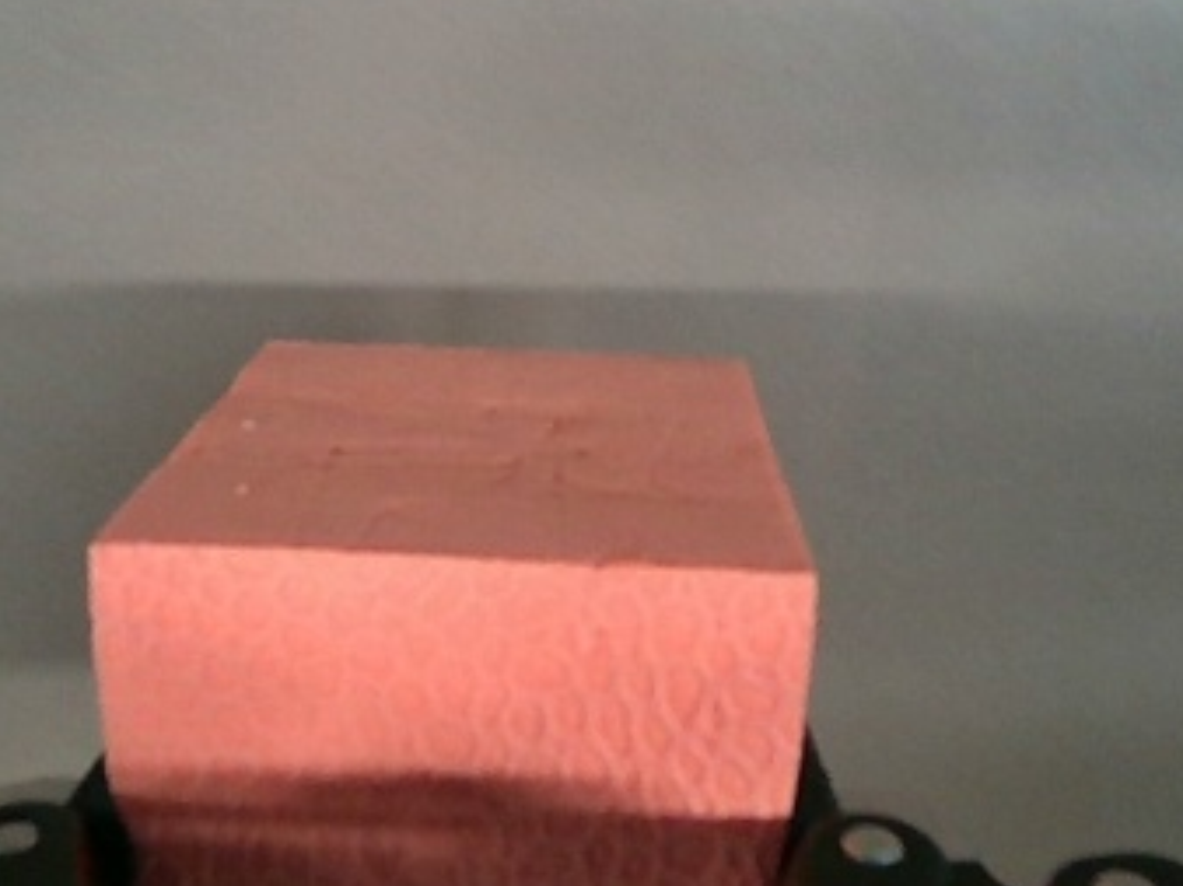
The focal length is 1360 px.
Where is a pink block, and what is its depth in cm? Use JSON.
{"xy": [456, 618], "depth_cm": 10.9}
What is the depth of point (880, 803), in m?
0.252
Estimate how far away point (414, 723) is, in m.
0.112
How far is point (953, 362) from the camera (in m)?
0.235
